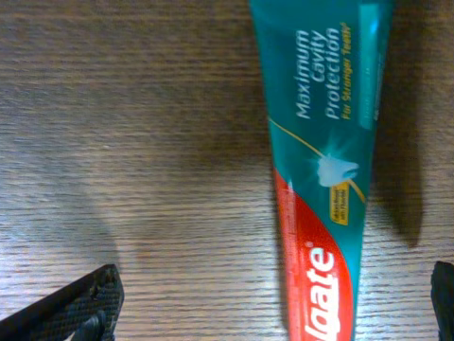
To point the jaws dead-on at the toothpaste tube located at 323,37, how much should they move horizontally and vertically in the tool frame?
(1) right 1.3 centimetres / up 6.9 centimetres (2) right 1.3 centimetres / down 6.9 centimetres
(1) right 1.3 centimetres / up 6.9 centimetres
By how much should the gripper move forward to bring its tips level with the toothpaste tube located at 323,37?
0.6 centimetres.
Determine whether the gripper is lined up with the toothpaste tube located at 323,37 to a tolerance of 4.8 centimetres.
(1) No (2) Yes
(1) No
